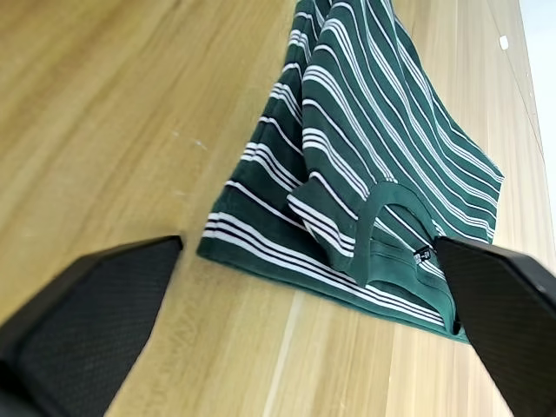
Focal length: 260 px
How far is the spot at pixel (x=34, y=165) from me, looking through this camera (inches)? The spot at pixel (x=34, y=165) sits about 3.2 inches away.
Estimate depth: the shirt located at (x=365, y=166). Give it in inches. I'd estimate 6.7 inches.
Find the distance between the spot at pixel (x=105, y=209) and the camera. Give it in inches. Maybe 3.6 inches.
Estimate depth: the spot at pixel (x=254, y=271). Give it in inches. About 4.7 inches from the camera.
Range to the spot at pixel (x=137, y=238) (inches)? About 3.8 inches.
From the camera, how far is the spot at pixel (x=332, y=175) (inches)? Maybe 5.6 inches.
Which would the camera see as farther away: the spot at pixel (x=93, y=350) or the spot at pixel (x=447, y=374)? The spot at pixel (x=447, y=374) is further away.
